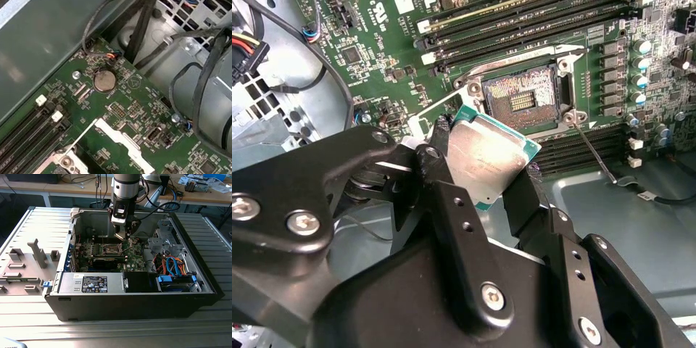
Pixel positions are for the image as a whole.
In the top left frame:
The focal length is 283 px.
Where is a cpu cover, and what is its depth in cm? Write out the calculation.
Position in the image: (126, 140)
Endpoints: (99, 119), (153, 171)
Size in pixels = √((153 − 99)² + (171 − 119)²) = 75 px
True size ≈ 6.7 cm
Depth = focal length × true size ÷ size in pixels = 283 × 6.7 ÷ 75 = 25.3 cm
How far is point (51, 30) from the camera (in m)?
0.194
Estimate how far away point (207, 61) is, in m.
0.194
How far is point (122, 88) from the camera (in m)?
0.266
